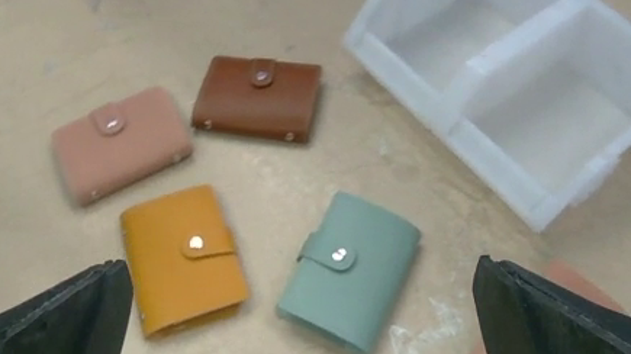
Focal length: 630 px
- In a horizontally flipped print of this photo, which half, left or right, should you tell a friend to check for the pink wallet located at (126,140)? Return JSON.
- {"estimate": "right"}
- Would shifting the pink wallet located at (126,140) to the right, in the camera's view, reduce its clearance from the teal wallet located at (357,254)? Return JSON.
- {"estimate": "yes"}
